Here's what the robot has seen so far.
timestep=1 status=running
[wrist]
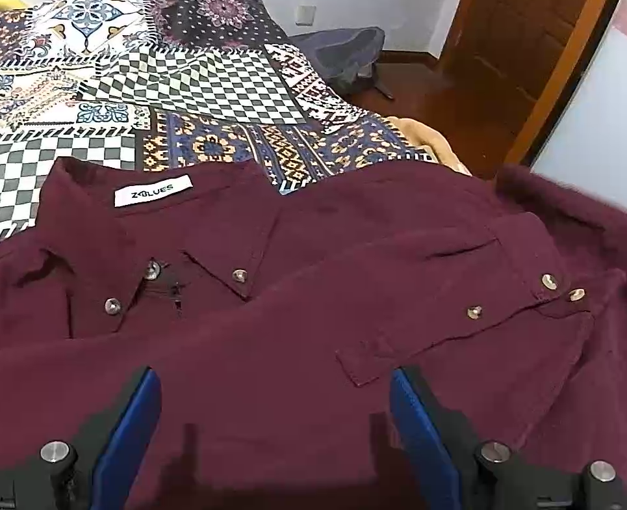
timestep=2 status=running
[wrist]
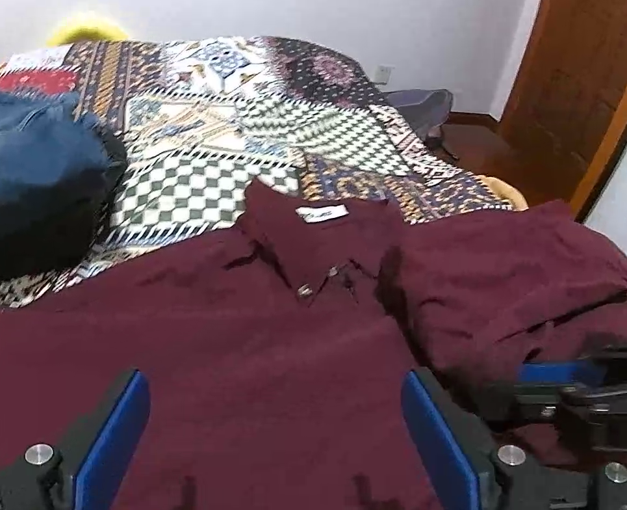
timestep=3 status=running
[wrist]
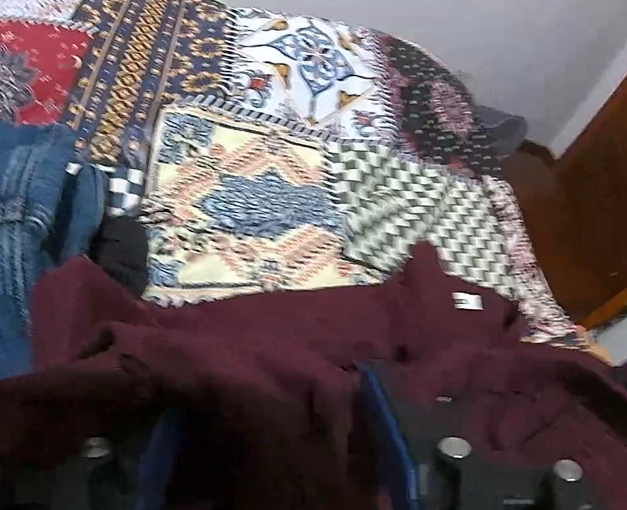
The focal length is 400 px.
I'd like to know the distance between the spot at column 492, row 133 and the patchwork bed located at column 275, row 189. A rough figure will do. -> about 125 centimetres
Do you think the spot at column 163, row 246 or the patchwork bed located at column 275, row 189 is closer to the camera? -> the spot at column 163, row 246
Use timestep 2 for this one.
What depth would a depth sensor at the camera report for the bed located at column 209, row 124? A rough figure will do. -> about 45 centimetres
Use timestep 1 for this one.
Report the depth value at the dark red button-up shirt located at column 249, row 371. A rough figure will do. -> about 19 centimetres
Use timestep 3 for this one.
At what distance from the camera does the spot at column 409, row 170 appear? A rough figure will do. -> about 45 centimetres
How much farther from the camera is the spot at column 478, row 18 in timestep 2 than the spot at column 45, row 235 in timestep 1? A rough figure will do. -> 142 centimetres
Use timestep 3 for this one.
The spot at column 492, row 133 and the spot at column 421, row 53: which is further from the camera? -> the spot at column 492, row 133
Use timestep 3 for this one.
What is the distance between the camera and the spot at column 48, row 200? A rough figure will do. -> about 15 centimetres
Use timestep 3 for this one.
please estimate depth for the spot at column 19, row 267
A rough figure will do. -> about 12 centimetres
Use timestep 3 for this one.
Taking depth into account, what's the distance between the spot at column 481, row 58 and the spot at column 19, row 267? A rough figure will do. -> about 166 centimetres
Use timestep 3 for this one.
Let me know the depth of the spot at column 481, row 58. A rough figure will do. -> about 135 centimetres
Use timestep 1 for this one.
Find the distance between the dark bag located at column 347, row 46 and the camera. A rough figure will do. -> about 137 centimetres
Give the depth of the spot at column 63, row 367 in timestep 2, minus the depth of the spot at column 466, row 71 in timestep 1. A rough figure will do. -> -160 centimetres
